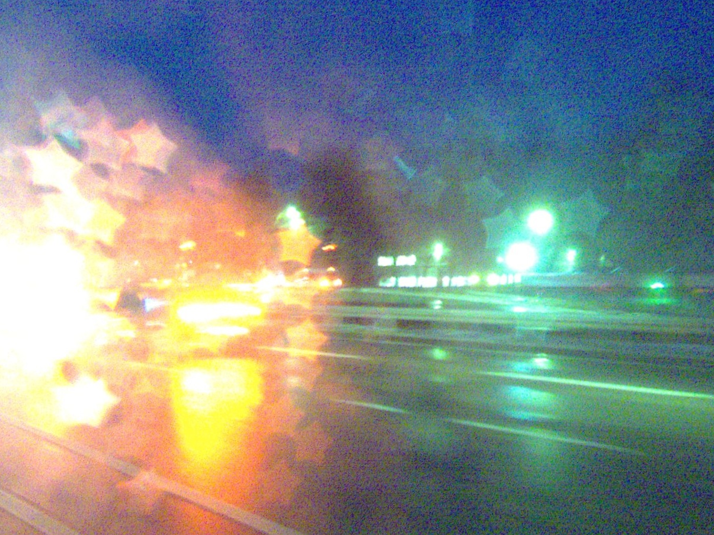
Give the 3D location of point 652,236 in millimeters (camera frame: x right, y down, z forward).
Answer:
(13239, -1350, 27191)

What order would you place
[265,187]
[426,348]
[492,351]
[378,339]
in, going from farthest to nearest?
[265,187] > [378,339] > [426,348] > [492,351]

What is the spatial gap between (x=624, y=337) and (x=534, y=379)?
199 inches

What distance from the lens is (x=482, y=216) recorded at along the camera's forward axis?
60112 mm

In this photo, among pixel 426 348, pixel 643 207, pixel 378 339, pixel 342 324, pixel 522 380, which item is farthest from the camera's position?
pixel 643 207

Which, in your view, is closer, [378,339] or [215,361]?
[215,361]

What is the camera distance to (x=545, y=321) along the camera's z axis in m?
13.2

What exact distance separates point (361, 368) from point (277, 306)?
30.7ft

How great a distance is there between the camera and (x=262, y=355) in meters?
12.2

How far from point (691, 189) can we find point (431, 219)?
22087mm

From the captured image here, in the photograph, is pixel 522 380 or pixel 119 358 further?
pixel 119 358

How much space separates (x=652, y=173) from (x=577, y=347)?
15515 mm

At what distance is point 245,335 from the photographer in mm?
12152

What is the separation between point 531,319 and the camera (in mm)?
13477

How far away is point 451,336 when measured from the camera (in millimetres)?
15274

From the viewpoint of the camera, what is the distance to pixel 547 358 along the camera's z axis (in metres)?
11.9

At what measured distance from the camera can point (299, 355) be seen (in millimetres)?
12235

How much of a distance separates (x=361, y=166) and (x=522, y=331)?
21.1 m

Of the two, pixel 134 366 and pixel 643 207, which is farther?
pixel 643 207

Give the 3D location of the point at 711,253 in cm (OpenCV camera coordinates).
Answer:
(2326, -86, 3999)

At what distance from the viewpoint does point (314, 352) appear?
12911 millimetres

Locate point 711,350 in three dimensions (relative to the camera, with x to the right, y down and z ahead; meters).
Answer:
(6.84, 1.57, 11.75)

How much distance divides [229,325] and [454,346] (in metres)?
5.56
